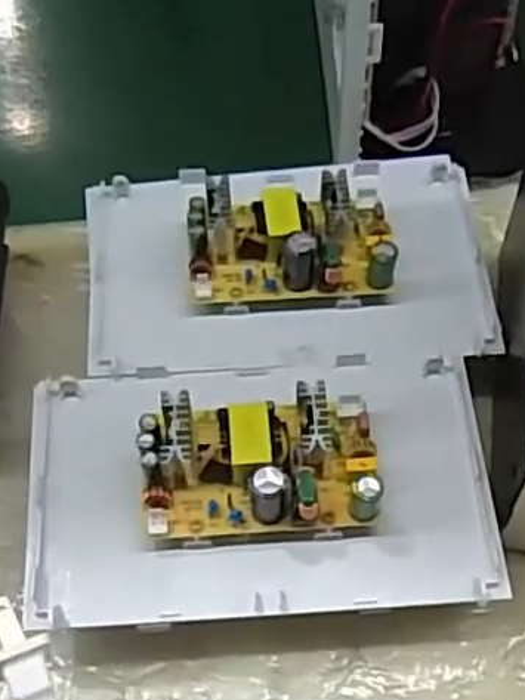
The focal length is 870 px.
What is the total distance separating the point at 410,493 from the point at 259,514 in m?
0.069

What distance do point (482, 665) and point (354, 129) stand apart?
30.8 cm

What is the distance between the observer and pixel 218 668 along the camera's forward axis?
0.371 metres

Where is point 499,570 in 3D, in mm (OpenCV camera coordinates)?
(97, 91, 349)

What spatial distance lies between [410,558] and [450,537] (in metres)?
0.019

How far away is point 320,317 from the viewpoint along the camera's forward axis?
0.433 m

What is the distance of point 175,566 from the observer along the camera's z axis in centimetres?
35.4

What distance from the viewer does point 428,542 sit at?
0.360m

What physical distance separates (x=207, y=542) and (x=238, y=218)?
0.566 ft

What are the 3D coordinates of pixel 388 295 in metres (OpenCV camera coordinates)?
(0.062, -0.026, 0.437)

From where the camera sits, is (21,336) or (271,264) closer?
(271,264)

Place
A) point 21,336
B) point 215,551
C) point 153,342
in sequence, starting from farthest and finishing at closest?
point 21,336, point 153,342, point 215,551

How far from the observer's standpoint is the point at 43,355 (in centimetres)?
47.5

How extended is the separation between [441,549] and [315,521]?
0.181 ft

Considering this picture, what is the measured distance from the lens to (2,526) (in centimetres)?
41.0

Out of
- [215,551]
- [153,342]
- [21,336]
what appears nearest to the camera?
[215,551]

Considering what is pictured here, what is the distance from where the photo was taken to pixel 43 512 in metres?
0.369

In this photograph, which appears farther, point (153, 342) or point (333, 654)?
point (153, 342)

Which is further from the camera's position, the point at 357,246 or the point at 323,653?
the point at 357,246

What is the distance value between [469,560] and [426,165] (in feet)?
0.727

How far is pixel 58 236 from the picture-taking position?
52.4 cm

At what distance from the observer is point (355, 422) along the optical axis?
37.8cm

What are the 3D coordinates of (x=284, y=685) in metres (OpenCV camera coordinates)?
(0.010, 0.147, 0.366)
